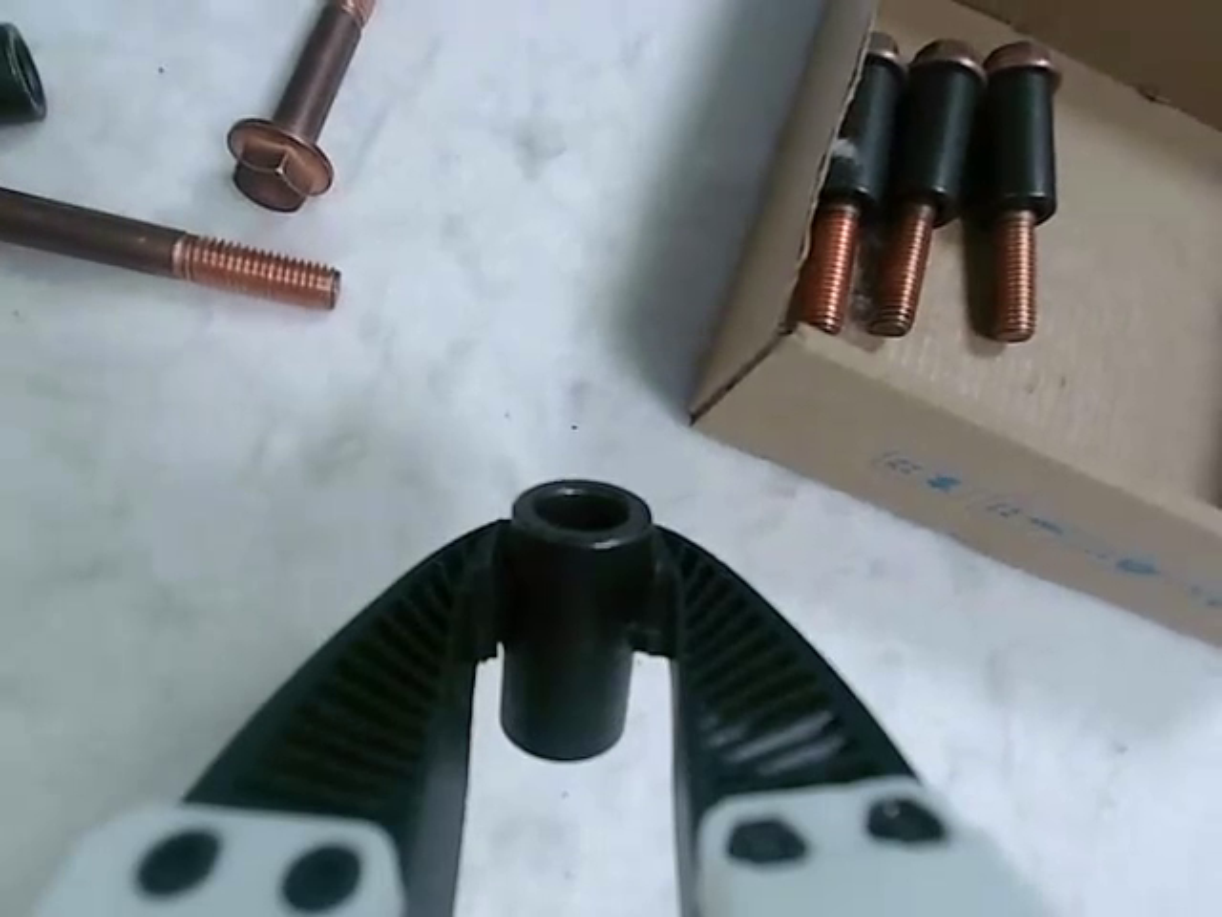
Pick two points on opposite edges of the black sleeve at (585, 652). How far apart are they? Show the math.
Physical span ~ 4.2 cm
Edges: (585, 480), (585, 759)
Apparent span = 759 - 480 = 279 px
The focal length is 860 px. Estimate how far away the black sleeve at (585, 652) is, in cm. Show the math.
Depth = focal length * physical span / apparent span = 860 * 4.2 / 279 = 12.9 cm
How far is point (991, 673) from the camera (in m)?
0.18
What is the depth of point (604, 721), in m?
0.13
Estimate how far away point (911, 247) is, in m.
0.19
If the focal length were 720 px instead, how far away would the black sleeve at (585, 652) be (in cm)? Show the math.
Depth = focal length * physical span / apparent span = 720 * 4.2 / 279 = 10.8 cm
